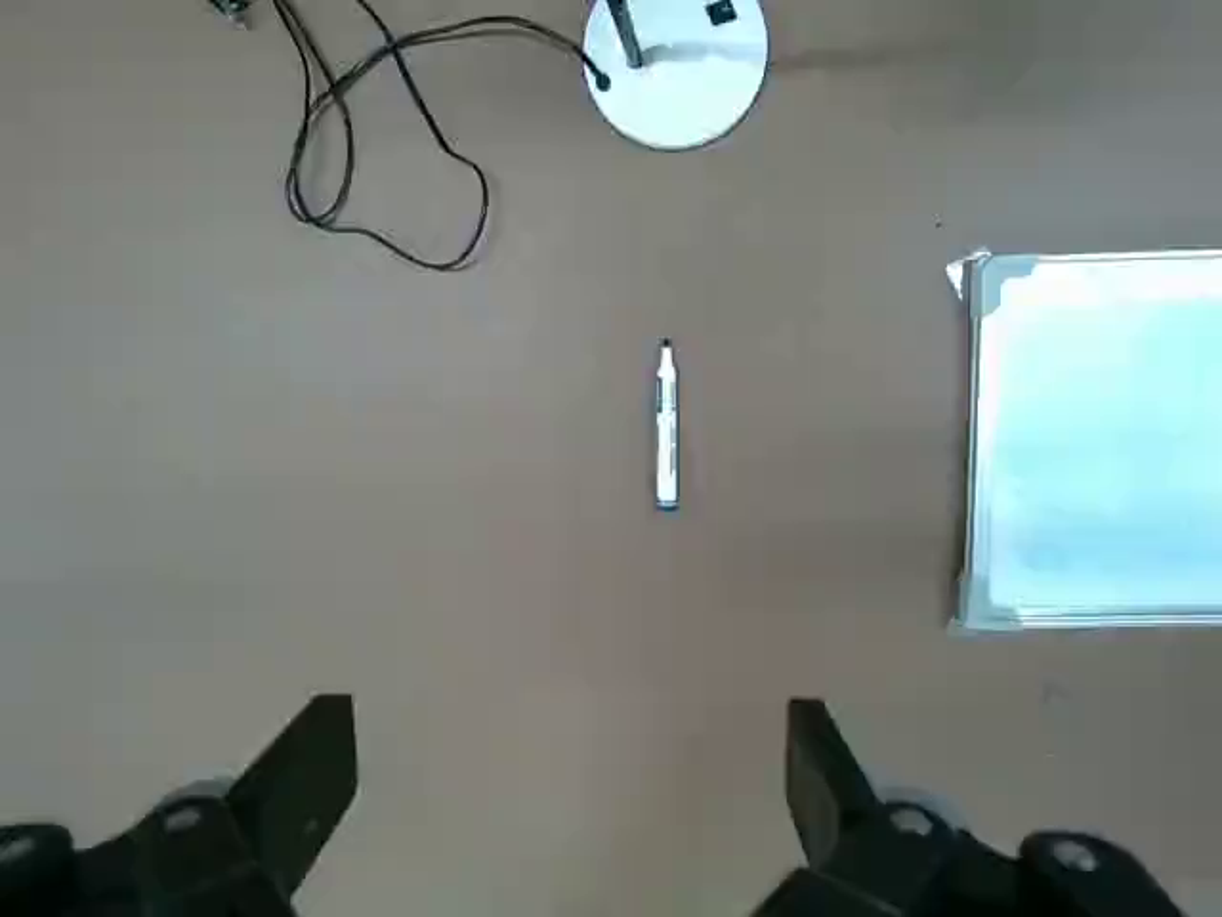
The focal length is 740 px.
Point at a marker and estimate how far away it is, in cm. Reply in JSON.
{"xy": [669, 377], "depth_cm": 59.6}
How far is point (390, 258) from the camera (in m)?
0.60
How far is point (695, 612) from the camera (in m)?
0.62
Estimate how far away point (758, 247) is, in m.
0.58
